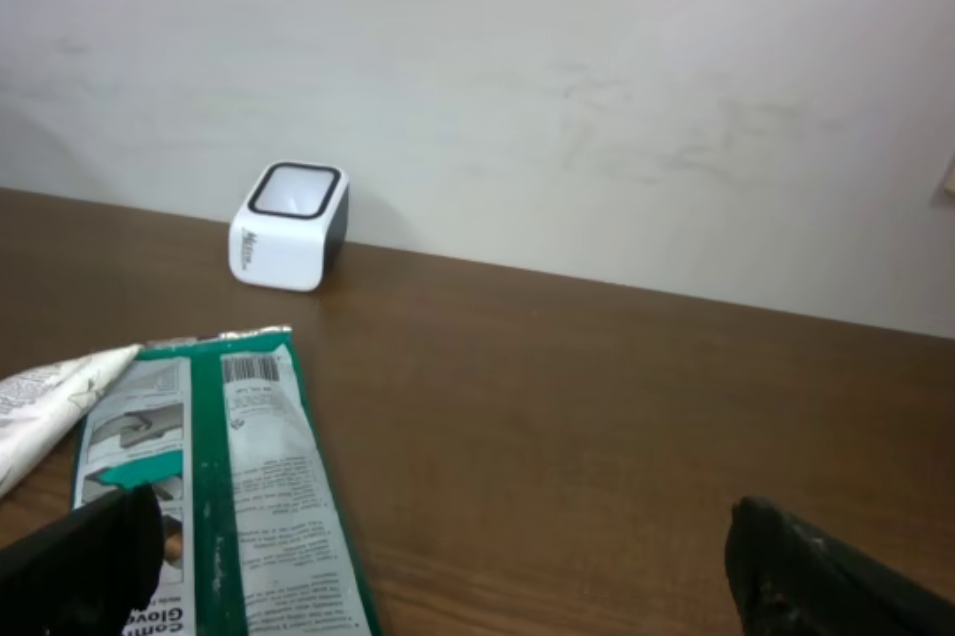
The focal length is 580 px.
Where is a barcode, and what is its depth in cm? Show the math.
Location: (244, 368)
Edge pixels: (223, 369), (276, 367)
Apparent size = sqrt((276 - 223)^2 + (369 - 367)^2) = 53 px
True size: about 3.6 cm
Distance = focal length * true size / apparent size = 580 * 3.6 / 53 = 39.4 cm
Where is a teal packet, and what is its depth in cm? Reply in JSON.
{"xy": [197, 430], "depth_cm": 33.9}
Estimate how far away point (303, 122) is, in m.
0.611
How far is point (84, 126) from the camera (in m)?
0.669
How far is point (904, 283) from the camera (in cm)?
55.1
